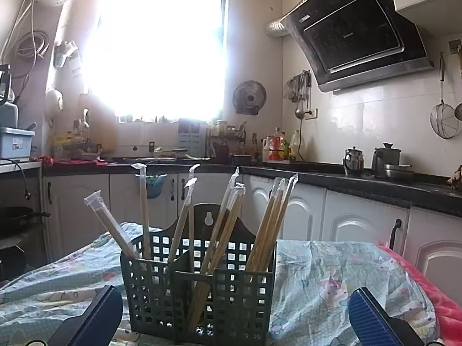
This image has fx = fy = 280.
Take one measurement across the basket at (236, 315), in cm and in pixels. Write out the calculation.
Actual size ~ 17.6 cm
Opposite edges: (188, 342), (206, 203)
Size in pixels = sqrt((206 - 188)**2 + (342 - 203)**2) = 140 px
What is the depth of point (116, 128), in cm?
192.2
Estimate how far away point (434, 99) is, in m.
0.981
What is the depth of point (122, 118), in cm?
198.0
